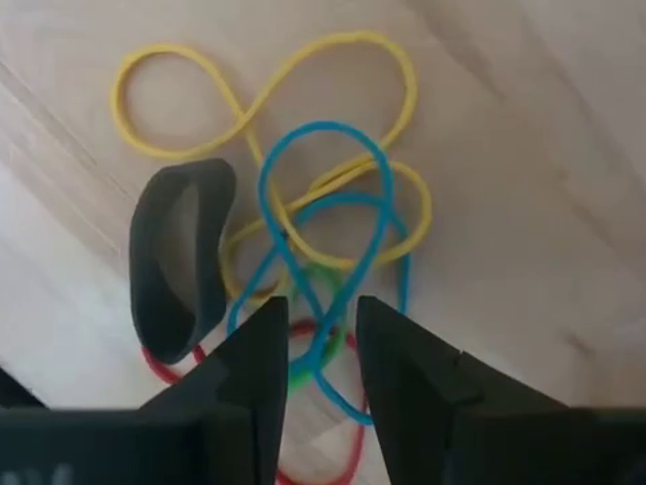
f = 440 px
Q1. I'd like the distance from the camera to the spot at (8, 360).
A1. 14.4 cm

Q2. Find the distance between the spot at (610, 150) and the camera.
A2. 9.7 cm

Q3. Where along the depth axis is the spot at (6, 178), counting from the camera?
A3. 11.5 cm

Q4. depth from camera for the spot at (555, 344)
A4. 11.7 cm

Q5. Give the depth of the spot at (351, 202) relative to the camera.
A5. 10.7 cm

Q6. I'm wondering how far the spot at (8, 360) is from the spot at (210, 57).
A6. 12.7 cm

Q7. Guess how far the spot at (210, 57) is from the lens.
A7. 9.7 cm

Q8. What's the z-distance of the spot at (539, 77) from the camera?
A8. 9.3 cm

